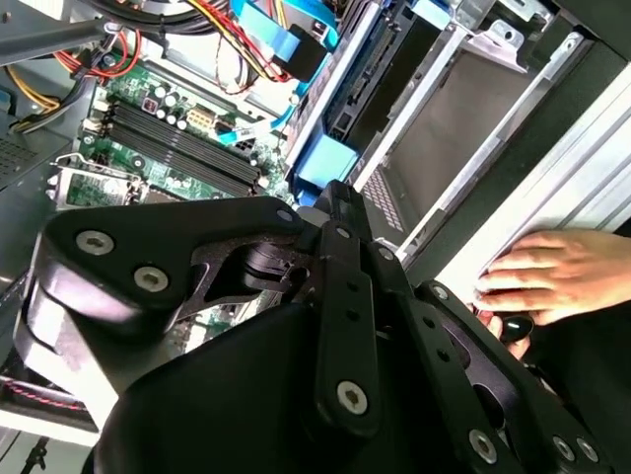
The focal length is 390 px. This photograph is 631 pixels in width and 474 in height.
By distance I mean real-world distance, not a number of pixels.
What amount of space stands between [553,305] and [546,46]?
0.319 meters

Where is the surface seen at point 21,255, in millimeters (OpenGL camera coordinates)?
(-260, -18, -342)

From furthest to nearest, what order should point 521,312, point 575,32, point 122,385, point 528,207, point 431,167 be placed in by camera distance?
point 521,312
point 528,207
point 431,167
point 575,32
point 122,385

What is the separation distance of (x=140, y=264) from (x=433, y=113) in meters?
0.294

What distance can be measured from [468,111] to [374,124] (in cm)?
9.6

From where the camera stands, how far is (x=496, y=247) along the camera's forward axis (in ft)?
1.409

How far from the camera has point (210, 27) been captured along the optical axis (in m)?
0.264

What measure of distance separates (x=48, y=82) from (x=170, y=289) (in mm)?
342

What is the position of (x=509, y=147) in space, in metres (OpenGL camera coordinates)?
(0.093, 0.042, -0.185)

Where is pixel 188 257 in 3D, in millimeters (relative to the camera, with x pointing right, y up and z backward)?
(-26, -5, -81)

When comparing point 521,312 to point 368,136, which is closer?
point 368,136

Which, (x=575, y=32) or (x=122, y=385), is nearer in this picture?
(x=122, y=385)

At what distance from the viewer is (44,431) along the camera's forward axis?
29.8cm

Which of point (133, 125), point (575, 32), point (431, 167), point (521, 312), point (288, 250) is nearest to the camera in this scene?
point (288, 250)

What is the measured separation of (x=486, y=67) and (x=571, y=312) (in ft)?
0.950

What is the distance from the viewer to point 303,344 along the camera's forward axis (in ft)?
0.267

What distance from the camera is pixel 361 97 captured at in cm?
19.1

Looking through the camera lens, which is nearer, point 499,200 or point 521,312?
point 499,200

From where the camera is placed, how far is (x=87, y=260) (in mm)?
68

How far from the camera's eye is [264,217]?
10.8 centimetres

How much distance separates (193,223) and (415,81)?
14.3 centimetres

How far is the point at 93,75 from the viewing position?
28.4cm

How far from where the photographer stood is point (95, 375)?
66 mm
